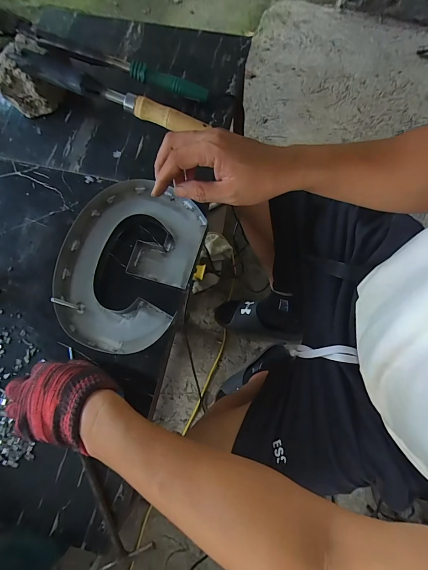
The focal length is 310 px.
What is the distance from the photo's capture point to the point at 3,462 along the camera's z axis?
16.13 inches

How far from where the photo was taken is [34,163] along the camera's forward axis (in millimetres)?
516

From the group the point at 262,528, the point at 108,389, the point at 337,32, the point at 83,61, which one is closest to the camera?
the point at 262,528

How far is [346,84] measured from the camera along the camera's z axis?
4.157 feet

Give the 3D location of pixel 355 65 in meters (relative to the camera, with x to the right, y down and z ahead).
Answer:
(0.590, -0.918, 1.306)

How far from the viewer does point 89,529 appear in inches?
15.45

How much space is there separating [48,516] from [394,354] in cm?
47.5

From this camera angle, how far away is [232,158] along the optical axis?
309 mm

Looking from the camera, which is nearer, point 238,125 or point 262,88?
point 238,125

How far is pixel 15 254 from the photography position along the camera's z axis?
0.481 m

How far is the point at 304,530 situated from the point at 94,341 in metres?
0.334

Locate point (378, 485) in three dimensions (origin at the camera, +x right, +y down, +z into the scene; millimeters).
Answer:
(236, 287, 447)

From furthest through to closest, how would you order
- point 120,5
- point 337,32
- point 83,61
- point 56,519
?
point 120,5 → point 337,32 → point 83,61 → point 56,519

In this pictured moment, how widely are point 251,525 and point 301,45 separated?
1.675m

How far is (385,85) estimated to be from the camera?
4.181 feet

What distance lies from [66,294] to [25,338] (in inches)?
3.26

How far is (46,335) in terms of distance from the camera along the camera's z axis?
0.450 metres

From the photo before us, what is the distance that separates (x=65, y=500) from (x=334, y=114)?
142.4 centimetres

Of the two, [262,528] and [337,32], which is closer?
[262,528]

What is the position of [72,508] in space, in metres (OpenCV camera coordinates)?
(-0.180, 0.286, 0.399)

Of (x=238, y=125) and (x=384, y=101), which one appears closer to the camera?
(x=238, y=125)

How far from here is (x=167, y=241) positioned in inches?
18.55

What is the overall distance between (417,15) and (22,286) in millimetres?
1832
